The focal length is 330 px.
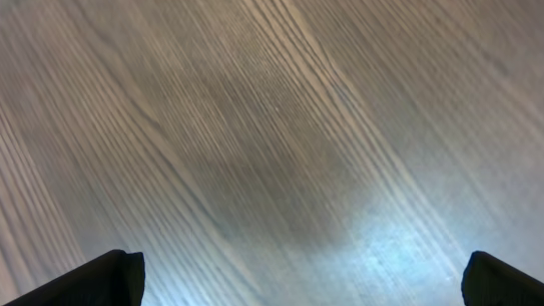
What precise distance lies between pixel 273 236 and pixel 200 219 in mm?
66

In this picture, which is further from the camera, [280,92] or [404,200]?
[280,92]

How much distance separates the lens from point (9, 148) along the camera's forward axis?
1.051 feet

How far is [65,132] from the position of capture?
0.316 metres

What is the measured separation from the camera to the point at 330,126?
0.941 ft

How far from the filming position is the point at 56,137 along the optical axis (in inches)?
12.44

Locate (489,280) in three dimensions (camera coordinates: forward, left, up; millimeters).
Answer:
(79, -55, -32)

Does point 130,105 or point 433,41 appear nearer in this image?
point 433,41

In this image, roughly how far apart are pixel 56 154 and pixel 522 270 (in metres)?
0.425

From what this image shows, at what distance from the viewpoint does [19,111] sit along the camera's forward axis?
324mm

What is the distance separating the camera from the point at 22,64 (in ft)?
1.079

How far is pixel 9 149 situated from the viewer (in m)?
0.320

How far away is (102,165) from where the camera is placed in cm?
30.8

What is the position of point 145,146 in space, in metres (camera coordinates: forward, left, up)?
(0.304, 0.115, 0.006)

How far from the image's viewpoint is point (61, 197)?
30.9 cm

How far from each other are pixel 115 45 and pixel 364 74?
0.237m

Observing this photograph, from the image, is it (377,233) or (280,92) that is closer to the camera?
(377,233)

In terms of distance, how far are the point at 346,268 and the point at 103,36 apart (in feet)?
1.024

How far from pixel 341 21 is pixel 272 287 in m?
0.245

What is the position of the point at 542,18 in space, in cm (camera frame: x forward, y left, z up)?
(27.5, -24.2, 12.0)

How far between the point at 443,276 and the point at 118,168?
0.300 m
